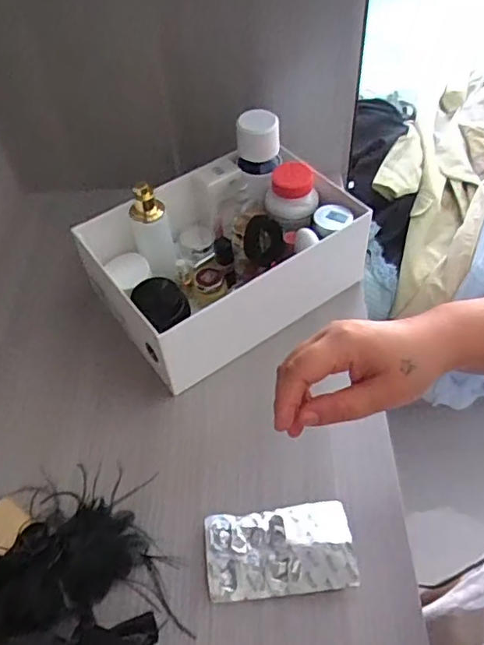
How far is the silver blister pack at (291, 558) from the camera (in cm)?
52.5
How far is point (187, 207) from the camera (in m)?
0.637
